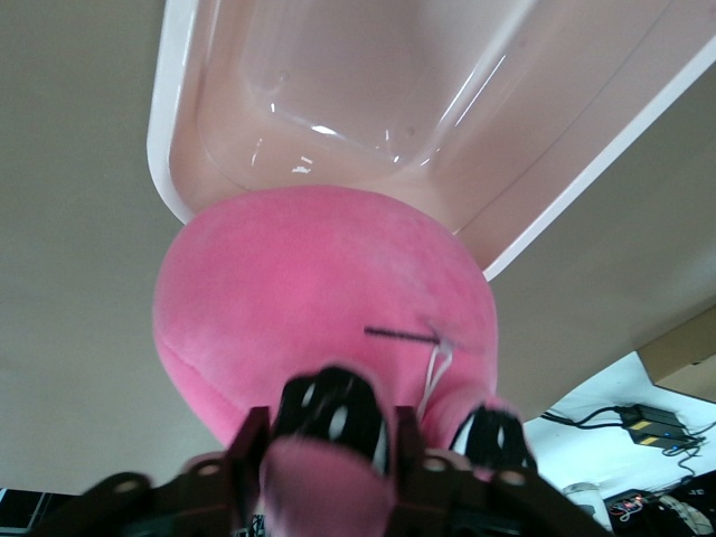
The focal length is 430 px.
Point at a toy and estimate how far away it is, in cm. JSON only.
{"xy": [327, 307], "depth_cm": 18.6}
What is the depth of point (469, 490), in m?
0.109
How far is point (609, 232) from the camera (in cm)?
47.4
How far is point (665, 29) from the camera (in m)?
0.238
